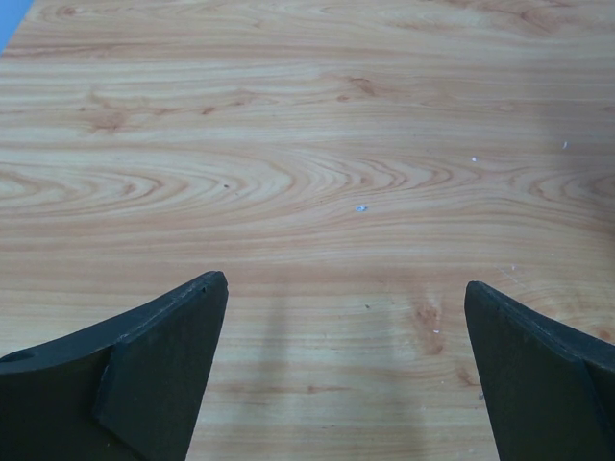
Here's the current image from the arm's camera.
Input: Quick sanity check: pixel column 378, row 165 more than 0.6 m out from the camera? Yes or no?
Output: no
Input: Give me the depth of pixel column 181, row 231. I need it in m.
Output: 0.255 m
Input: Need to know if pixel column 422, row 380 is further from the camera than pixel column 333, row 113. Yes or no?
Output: no
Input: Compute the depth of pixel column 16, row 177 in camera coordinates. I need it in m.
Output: 0.288 m
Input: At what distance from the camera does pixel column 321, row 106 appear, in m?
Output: 0.297 m
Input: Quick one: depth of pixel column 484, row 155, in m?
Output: 0.263 m
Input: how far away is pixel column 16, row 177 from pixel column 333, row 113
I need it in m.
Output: 0.213 m
